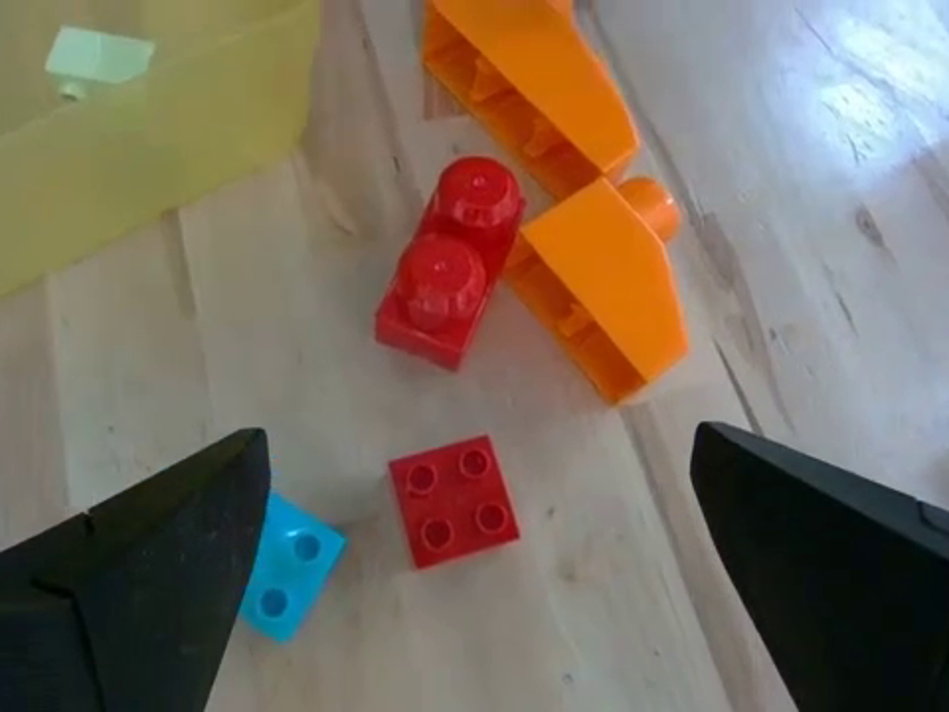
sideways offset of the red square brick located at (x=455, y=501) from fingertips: Left by 0.5cm.
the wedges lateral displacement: Right by 3.5cm.
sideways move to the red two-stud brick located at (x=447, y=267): Left by 0.7cm.
